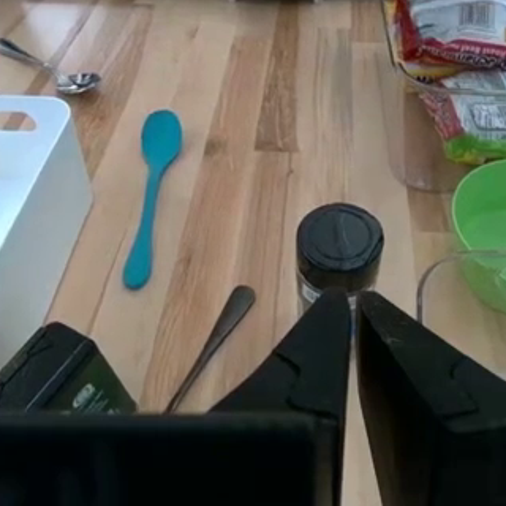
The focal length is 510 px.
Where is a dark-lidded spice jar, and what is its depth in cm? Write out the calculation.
Location: (339, 237)
Endpoints: (298, 258), (380, 255)
Apparent size = √((380 - 298)² + (258 - 255)²) = 82 px
True size ≈ 4.1 cm
Distance = focal length · true size / apparent size = 510 · 4.1 / 82 = 25.5 cm
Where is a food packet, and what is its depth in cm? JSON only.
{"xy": [468, 24], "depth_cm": 44.2}
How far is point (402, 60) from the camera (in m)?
0.469
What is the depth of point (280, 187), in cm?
42.9
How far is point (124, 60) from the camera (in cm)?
54.7
